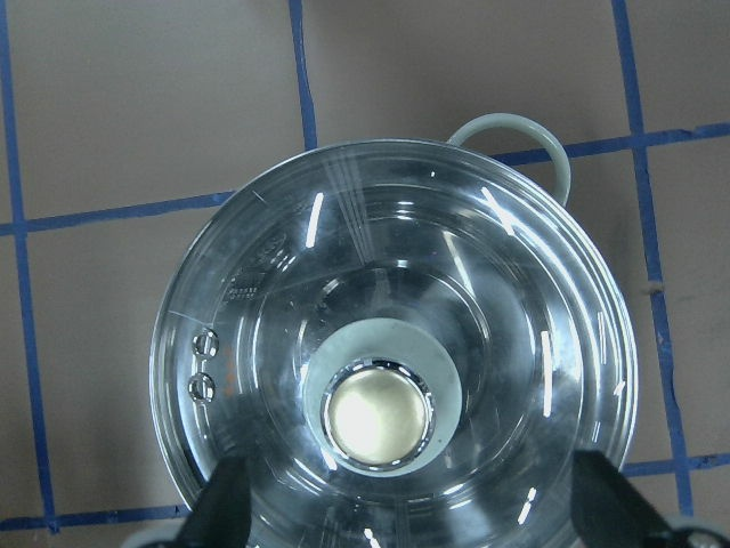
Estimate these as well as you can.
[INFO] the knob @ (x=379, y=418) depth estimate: 0.20 metres.
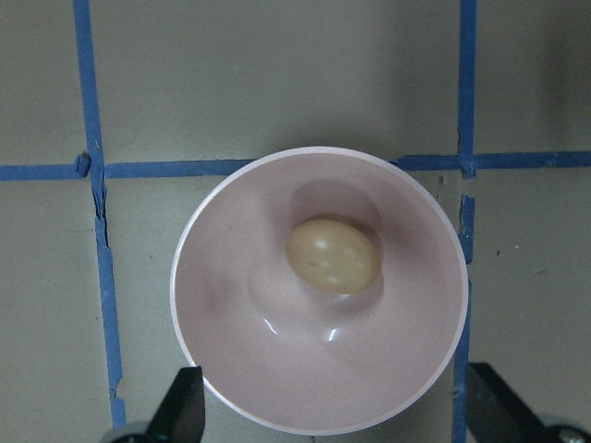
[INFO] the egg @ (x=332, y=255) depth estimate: 0.24 metres.
